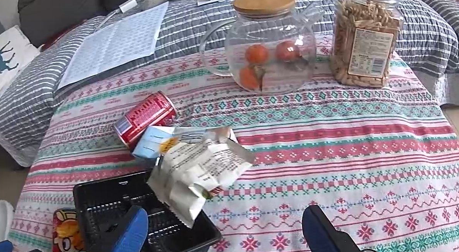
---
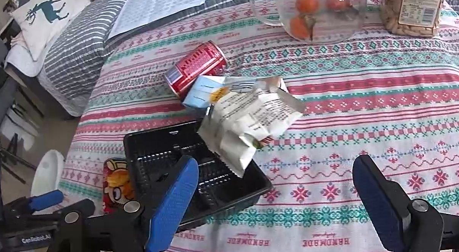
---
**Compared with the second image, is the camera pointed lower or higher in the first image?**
higher

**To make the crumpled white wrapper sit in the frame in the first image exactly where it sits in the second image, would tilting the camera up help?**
no

